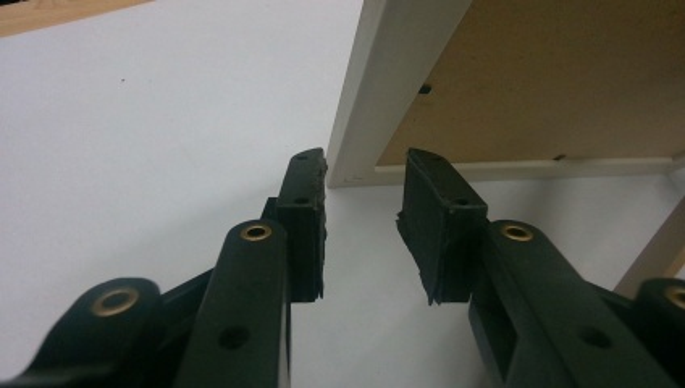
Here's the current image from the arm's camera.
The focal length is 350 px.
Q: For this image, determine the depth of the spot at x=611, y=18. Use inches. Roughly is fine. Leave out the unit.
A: 4
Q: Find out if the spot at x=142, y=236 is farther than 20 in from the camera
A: No
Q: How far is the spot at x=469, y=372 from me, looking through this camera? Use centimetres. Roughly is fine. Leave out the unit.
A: 16
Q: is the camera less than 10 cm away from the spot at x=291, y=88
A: No
